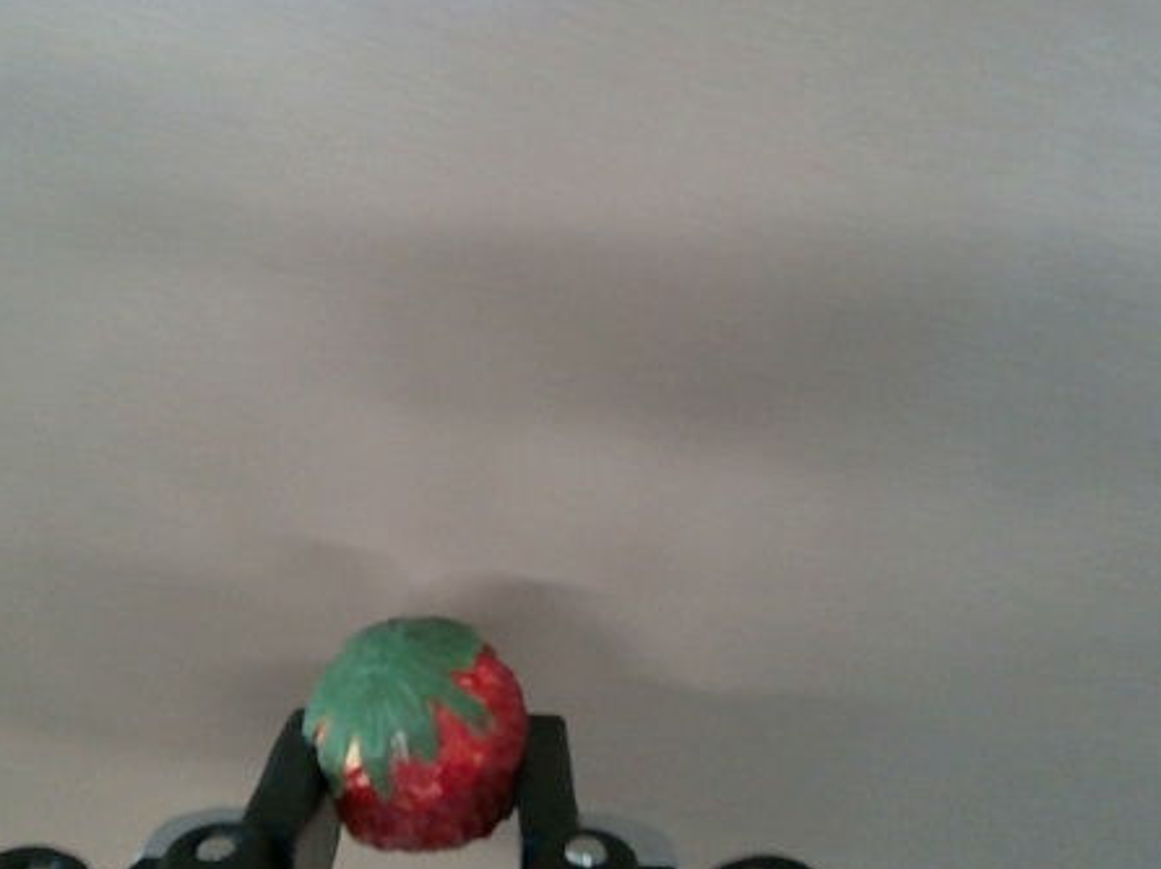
[request] How much is the width of the strawberry in mm?
[reply] approx. 30 millimetres
[request] What's the z-distance of the strawberry from the camera in mm?
[reply] approx. 135 millimetres
